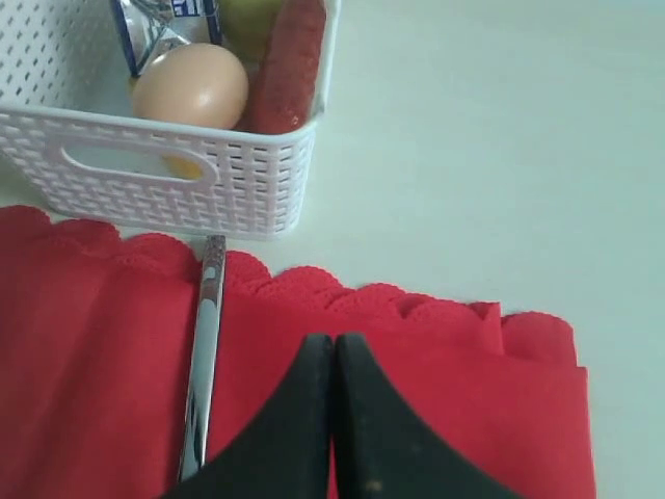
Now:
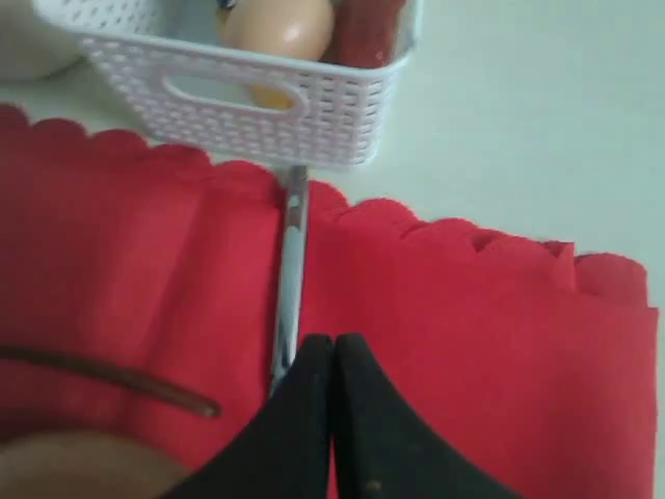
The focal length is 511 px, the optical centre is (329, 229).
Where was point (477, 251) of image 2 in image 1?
[404, 317]
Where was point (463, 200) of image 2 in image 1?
[388, 265]
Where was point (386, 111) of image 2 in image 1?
[301, 176]
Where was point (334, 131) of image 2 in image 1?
[248, 199]
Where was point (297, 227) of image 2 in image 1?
[214, 302]
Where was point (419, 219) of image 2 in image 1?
[344, 287]
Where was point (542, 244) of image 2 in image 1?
[468, 306]
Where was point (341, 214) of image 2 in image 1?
[261, 286]
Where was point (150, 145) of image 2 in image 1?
[53, 220]
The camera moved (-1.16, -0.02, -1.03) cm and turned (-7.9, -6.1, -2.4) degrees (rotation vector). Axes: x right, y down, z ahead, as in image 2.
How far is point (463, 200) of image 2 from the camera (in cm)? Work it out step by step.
Same point in image 1: (388, 265)
Lens distortion: small
Without the rotation = (388, 265) rotated by (7.9, 6.1, 2.4) degrees = (444, 198)
Disparity in x = 444 - 463 = -19 px
Pixels from centre = 444 - 329 = 115 px
Depth = (focal length · move right - pixels from centre · move ahead) / disparity = (511 · (-1.16) - 115 · (-1.03)) / (-19) = (-592.76 - (-118.45)) / (-19) = -474.31 / (-19) = 25.0 cm
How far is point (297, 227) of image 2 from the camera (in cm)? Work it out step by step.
Same point in image 1: (214, 302)
Lens distortion: small
Without the rotation = (214, 302) rotated by (7.9, 6.1, 2.4) degrees = (269, 227)
Disparity in x = 269 - 297 = -28 px
Pixels from centre = 269 - 329 = -60 px
Depth = (focal length · move right - pixels from centre · move ahead) / disparity = (511 · (-1.16) - (-60) · (-1.03)) / (-28) = (-592.76 - 61.8) / (-28) = -654.56 / (-28) = 23.4 cm
